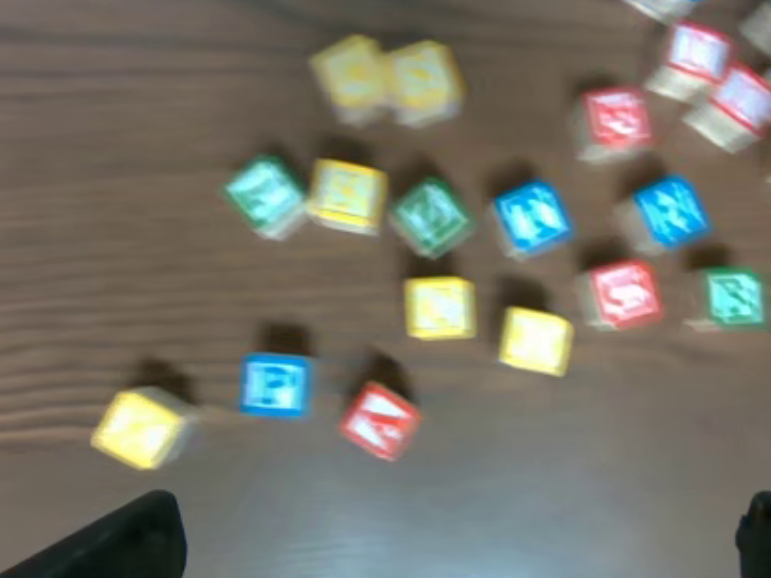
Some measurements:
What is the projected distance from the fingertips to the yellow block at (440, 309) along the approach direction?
8.6 inches.
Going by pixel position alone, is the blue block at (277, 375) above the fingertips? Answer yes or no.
Yes.
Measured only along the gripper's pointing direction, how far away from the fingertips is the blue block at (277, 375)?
7.7 inches.
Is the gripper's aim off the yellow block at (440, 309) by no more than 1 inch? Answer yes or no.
No.
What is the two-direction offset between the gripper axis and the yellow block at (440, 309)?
Left 0.3 inches / down 2.7 inches.
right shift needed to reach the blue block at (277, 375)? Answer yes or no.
No.
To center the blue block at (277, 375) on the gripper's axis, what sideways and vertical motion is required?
Left 3.6 inches / down 3.7 inches.
